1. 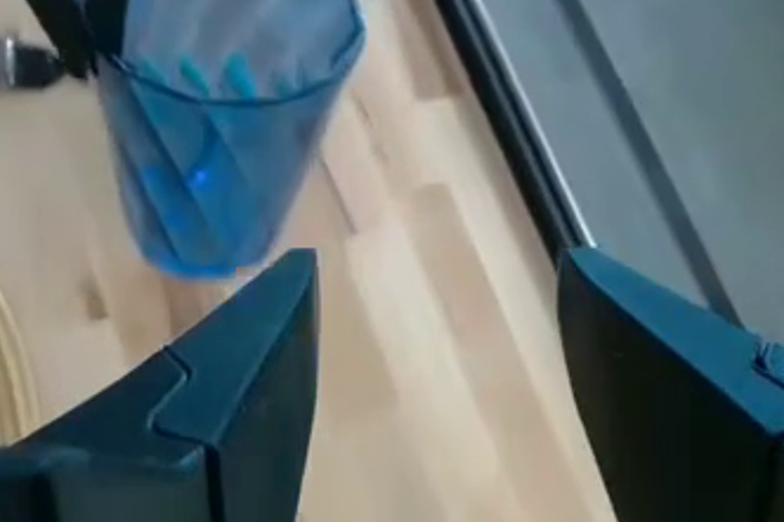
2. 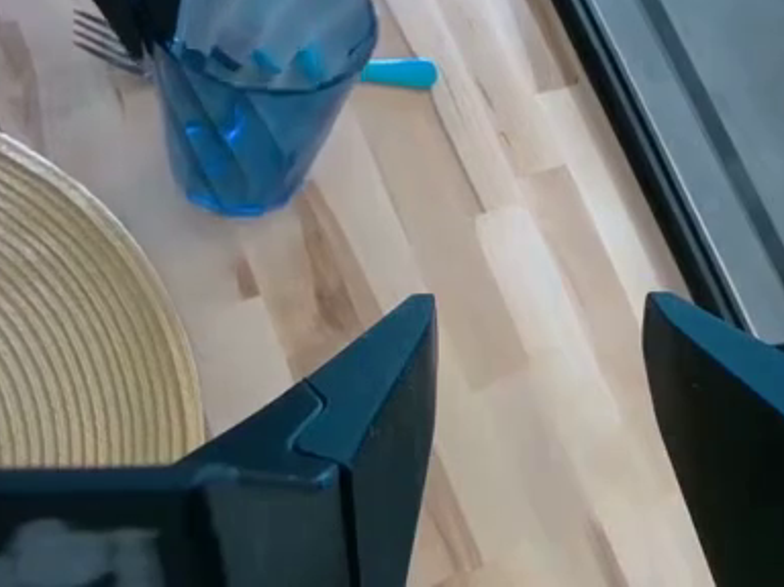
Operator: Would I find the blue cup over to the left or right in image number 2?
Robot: left
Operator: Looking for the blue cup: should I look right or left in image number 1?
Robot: left
